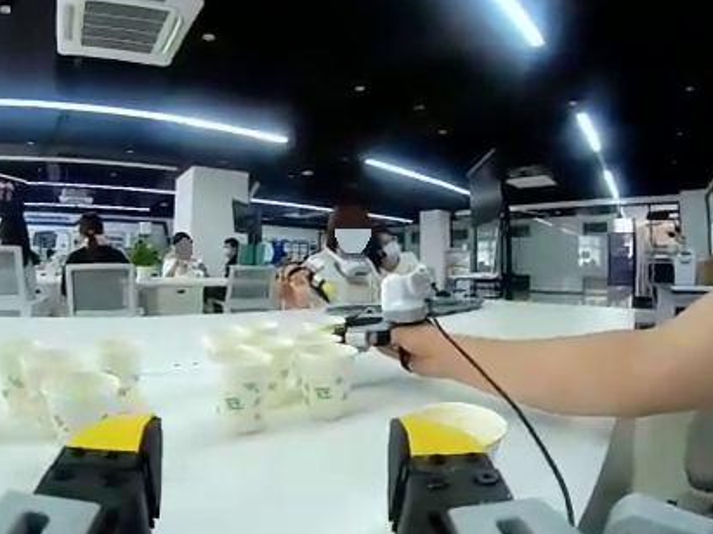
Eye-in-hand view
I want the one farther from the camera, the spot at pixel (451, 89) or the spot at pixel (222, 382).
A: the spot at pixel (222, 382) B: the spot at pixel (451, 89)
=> B: the spot at pixel (451, 89)
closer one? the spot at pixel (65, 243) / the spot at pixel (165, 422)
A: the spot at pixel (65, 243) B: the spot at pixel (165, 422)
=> B: the spot at pixel (165, 422)
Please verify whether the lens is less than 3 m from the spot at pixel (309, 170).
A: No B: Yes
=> A: No
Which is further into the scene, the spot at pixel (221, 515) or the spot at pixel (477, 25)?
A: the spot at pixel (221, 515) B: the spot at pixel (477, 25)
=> B: the spot at pixel (477, 25)
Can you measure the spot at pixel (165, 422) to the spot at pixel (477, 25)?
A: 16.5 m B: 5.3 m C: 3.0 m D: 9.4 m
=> C: 3.0 m
